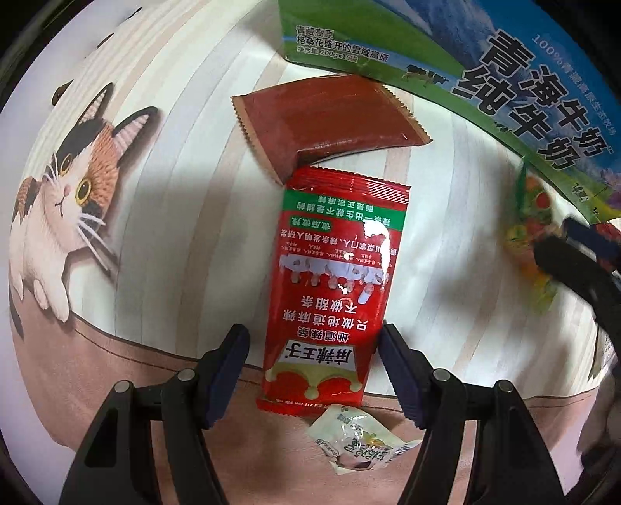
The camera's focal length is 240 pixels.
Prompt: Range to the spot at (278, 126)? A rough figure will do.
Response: around 10 centimetres

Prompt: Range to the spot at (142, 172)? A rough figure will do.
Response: around 9 centimetres

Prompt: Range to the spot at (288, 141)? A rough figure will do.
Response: around 10 centimetres

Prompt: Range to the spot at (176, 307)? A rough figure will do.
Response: around 10 centimetres

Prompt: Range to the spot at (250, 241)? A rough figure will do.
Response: around 11 centimetres

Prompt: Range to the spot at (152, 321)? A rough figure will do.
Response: around 10 centimetres

